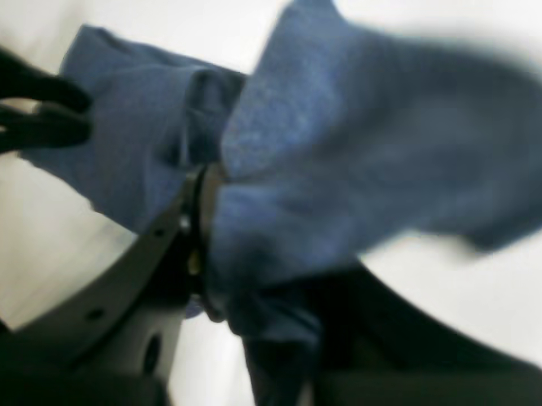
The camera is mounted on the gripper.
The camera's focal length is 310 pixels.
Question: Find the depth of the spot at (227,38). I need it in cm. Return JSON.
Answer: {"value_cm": 31.7}

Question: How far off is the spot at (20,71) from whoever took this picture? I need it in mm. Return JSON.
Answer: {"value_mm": 235}

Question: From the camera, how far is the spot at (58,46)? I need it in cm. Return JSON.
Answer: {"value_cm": 35.2}

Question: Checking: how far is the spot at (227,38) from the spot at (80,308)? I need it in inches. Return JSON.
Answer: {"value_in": 12.8}

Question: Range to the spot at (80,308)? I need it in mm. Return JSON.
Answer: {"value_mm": 55}

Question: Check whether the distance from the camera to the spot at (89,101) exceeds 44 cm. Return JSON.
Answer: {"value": false}

